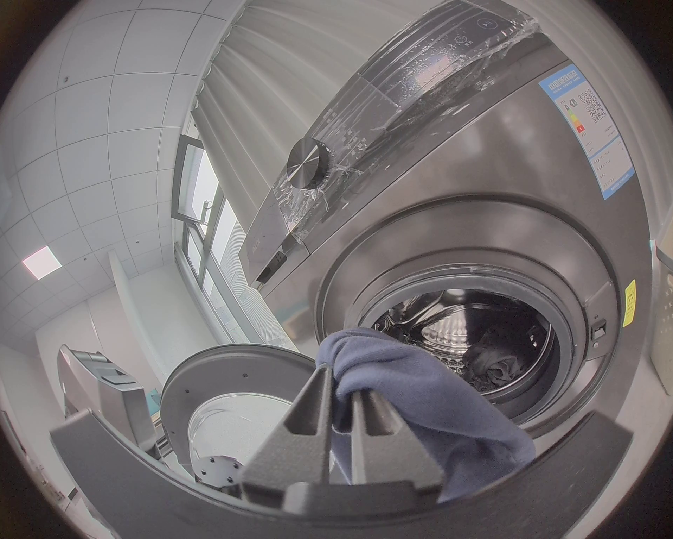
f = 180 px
### If I drew a straight line from point 408,220 to point 456,319, how long would it be, in millimetres? Format: JSON
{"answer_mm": 438}

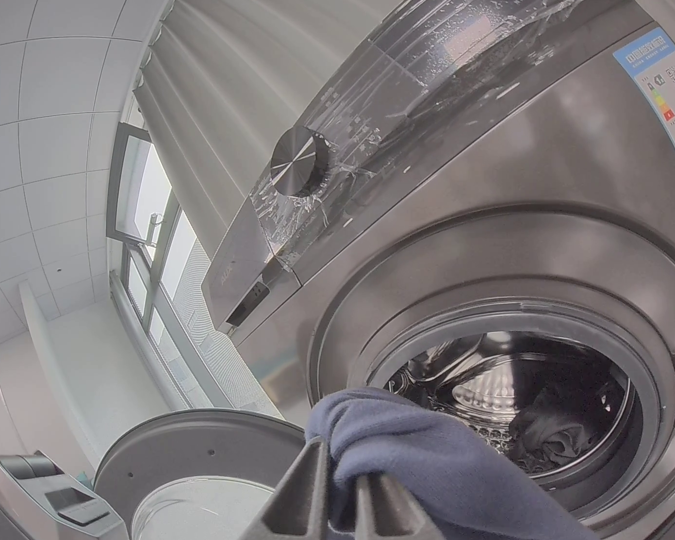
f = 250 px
### If I drew a straight line from point 191,111 to point 139,119, how long would it be, in millimetres? Format: JSON
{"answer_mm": 1223}

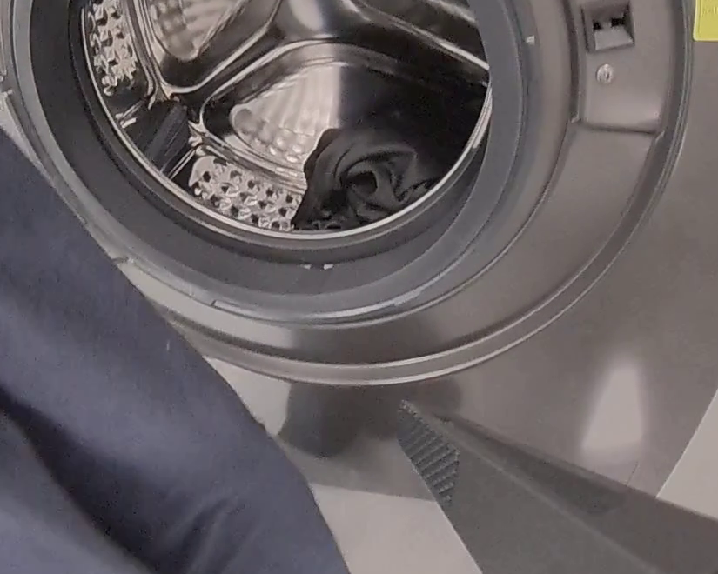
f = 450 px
### If I drew a straight line from point 204,236 to point 275,263, how long would it be, in millimetres? Format: JSON
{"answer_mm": 66}

